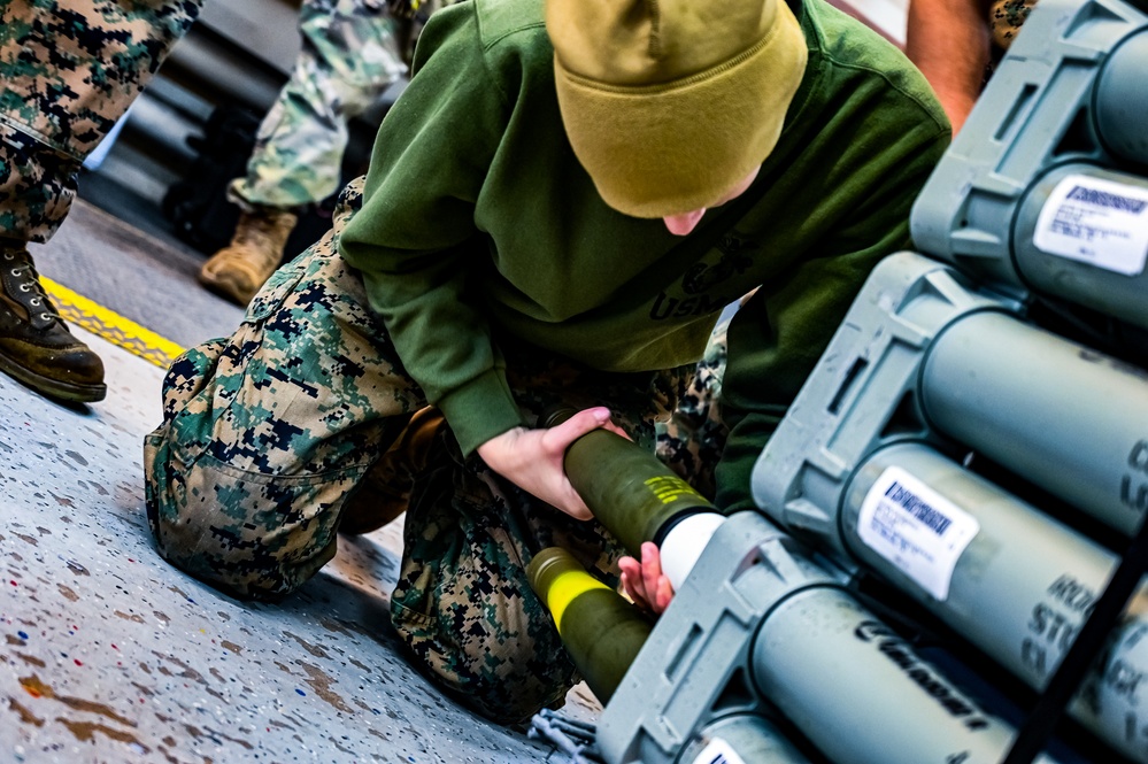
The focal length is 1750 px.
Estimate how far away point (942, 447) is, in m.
1.454
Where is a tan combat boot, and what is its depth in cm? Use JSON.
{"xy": [392, 476], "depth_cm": 232.7}
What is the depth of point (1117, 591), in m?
1.258
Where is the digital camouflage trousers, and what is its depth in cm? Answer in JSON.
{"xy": [320, 447], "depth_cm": 203.0}
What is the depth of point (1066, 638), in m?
1.279
